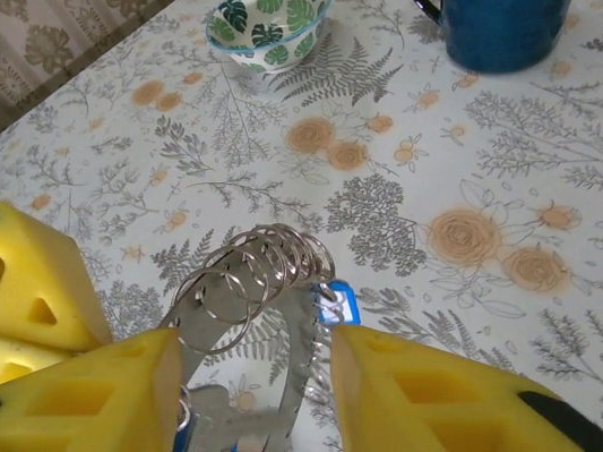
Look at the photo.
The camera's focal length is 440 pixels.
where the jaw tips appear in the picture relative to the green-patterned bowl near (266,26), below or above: Below.
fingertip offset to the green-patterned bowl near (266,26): Right by 0.018 m, then up by 0.021 m, then forward by 0.423 m.
